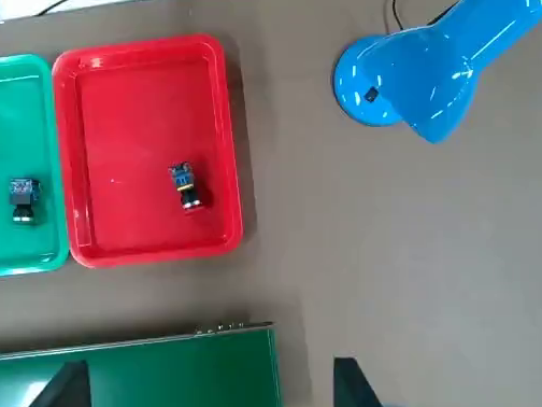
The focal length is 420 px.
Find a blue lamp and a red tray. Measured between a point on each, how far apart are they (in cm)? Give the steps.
Blue lamp: at (414, 75), depth ≈ 34.2 cm
Red tray: at (144, 106), depth ≈ 65.2 cm
Offset across the image ≈ 29.8 cm
Depth offset = 65.2 − 34.2 = 31.0 cm
Straight-line distance = √(offset across the image² + depth offset²) = √(29.8² + 31.0²) = 43.0 cm
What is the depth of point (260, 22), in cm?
65.1
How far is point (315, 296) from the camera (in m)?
0.65
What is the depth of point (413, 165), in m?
0.64
